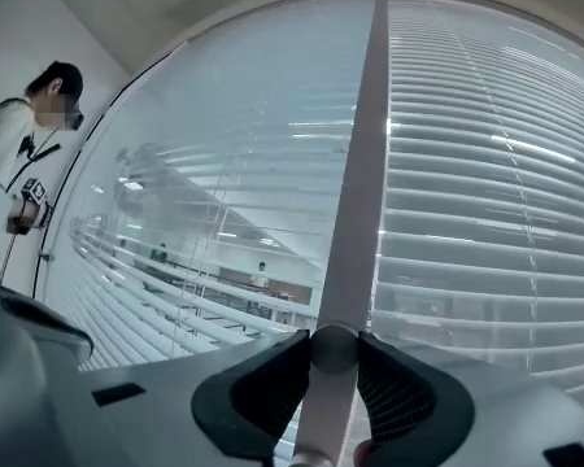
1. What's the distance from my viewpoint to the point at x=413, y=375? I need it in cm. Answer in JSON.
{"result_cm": 5.5}
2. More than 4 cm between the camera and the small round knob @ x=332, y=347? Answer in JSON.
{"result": true}
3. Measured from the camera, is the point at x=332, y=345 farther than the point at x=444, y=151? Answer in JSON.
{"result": false}
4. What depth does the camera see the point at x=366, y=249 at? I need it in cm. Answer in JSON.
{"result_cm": 12.3}
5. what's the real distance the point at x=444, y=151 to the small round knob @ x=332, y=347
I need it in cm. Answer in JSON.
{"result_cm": 18.3}
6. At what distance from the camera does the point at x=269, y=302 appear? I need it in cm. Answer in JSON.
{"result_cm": 15.8}
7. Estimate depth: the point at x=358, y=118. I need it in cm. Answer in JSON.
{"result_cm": 16.2}
